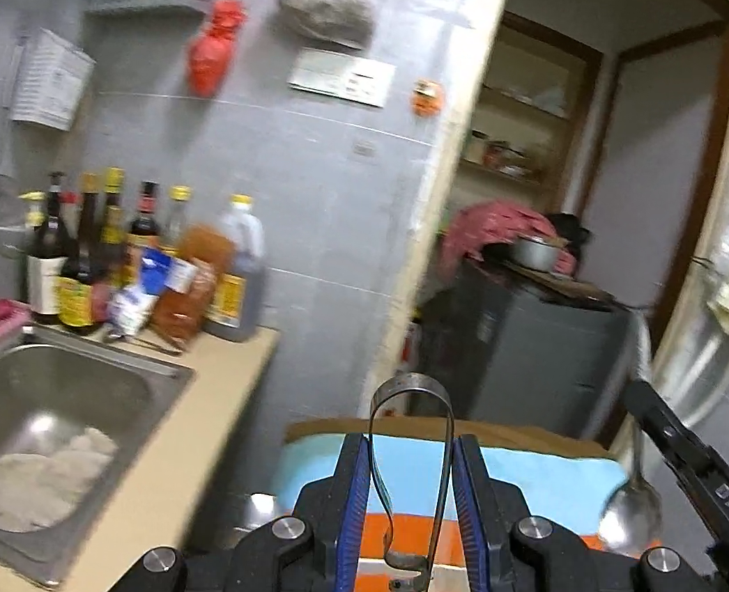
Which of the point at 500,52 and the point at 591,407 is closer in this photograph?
the point at 591,407

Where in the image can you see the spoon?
(630, 511)

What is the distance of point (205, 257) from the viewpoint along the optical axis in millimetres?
693

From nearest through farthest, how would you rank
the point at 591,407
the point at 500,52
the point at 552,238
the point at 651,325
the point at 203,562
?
the point at 203,562, the point at 651,325, the point at 591,407, the point at 552,238, the point at 500,52

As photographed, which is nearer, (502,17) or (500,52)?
(502,17)

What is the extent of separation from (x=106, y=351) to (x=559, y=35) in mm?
2252

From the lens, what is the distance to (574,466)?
0.55 m

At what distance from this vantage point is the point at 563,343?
1.24 meters

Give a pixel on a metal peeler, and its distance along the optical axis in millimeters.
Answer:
[410,466], 499 millimeters

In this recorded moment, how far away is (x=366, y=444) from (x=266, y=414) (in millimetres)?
836

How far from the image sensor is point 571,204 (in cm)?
188.8

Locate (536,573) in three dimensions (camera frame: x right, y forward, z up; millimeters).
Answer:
(30, 60, -49)

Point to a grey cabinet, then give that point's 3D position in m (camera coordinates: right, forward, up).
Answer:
(529,354), at (0.505, 1.244, -0.177)

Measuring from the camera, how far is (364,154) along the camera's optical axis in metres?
0.75

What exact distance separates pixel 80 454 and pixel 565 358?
131.3cm

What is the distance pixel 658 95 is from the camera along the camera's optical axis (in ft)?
4.26

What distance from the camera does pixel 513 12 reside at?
1.69m

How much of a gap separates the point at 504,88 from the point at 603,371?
145.7 cm

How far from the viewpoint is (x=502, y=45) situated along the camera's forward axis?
186.2 centimetres

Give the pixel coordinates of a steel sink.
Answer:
[34,417]

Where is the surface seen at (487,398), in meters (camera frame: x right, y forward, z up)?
(0.385, 1.283, -0.322)
